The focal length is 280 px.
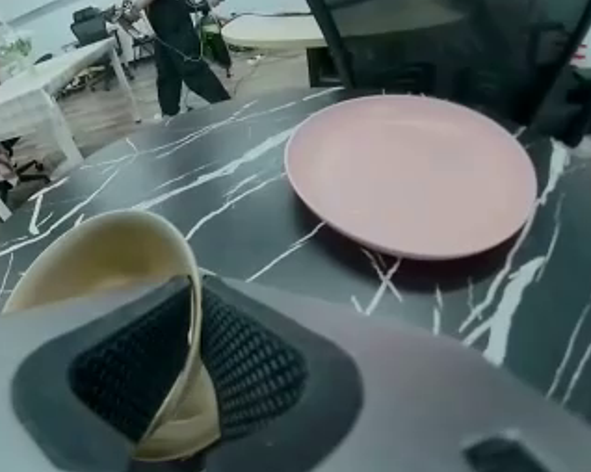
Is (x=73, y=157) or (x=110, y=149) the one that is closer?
(x=110, y=149)

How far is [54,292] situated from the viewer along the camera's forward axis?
0.124m

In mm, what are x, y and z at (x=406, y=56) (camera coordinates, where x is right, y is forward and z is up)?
(220, 453, 298)

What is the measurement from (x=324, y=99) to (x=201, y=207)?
28.6 cm

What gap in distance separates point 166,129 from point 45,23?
16.588 ft

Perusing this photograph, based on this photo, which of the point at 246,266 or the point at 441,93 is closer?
the point at 246,266

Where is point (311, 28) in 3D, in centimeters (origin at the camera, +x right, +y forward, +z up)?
(8.8, 71.0, 59.5)

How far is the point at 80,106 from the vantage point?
98.32 inches

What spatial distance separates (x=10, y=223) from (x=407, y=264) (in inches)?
19.09

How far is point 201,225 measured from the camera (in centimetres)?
27.9

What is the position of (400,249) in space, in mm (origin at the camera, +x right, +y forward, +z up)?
(74, 213, -12)

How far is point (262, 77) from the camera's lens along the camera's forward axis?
235.0 centimetres

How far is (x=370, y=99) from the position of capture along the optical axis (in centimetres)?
35.7

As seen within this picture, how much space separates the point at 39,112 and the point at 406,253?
132.6 cm

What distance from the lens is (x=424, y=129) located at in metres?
0.337

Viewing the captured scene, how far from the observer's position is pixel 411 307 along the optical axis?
221mm

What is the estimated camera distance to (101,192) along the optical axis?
1.037ft

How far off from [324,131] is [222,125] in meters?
0.174

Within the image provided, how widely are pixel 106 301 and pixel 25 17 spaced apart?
5617 millimetres

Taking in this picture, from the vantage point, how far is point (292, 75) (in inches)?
90.34

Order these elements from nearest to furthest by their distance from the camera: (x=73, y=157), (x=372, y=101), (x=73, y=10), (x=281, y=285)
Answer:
(x=281, y=285)
(x=372, y=101)
(x=73, y=157)
(x=73, y=10)

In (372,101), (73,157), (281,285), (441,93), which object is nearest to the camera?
(281,285)

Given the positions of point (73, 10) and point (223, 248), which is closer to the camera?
point (223, 248)
